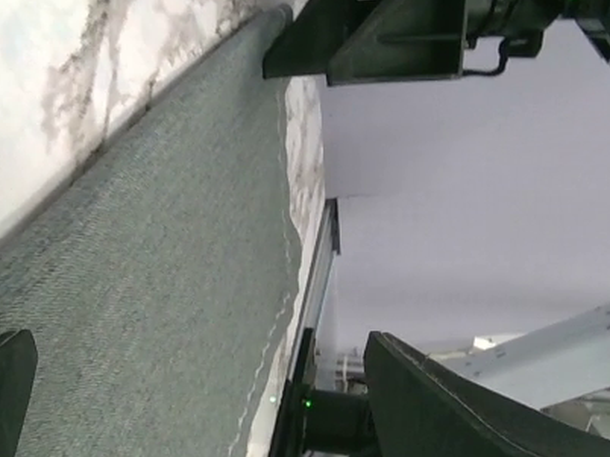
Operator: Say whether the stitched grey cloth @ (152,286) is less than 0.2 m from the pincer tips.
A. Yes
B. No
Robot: A. Yes
